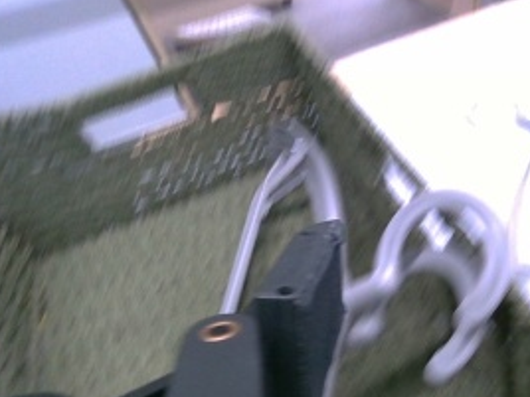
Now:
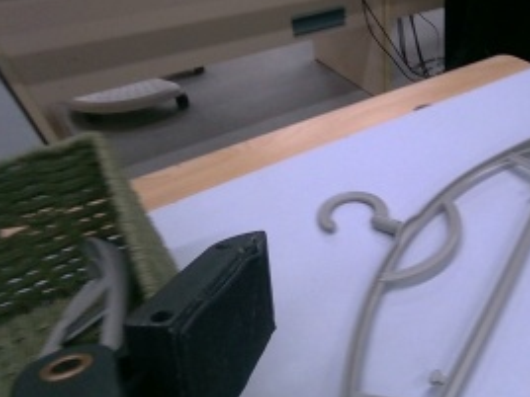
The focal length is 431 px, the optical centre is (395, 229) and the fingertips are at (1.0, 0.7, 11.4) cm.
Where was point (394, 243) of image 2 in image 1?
out of view
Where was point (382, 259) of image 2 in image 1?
out of view
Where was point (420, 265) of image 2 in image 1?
out of view
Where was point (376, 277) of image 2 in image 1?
[529, 165]
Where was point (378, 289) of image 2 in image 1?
out of view
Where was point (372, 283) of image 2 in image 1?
[526, 169]
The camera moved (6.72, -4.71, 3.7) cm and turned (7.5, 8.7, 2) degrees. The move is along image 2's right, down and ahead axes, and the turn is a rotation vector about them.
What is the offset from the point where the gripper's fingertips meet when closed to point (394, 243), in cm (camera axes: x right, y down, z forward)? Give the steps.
In image 1: out of view, so can't triangulate
Estimated depth ≈ 36.6 cm
Right of the camera = (x - centre x) * depth / focal length = (394 - 395) * 36.6 / 431 = -0.1 cm
Down from the camera = (y - centre y) * depth / focal length = (243 - 229) * 36.6 / 431 = 1.2 cm
Offset = (right, down, depth) - fingertips = (-0.1, 1.2, 36.6) - (1.0, 0.7, 11.4) = (-1.1, 0.5, 25.2) cm
Would the fingertips close on that exact spot? no
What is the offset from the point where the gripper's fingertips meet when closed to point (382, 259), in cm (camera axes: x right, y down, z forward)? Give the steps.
In image 1: out of view, so can't triangulate
Estimated depth ≈ 35.4 cm
Right of the camera = (x - centre x) * depth / focal length = (382 - 395) * 35.4 / 431 = -1.1 cm
Down from the camera = (y - centre y) * depth / focal length = (259 - 229) * 35.4 / 431 = 2.5 cm
Offset = (right, down, depth) - fingertips = (-1.1, 2.5, 35.4) - (1.0, 0.7, 11.4) = (-2.1, 1.8, 24.0) cm
Would the fingertips close on that exact spot? no
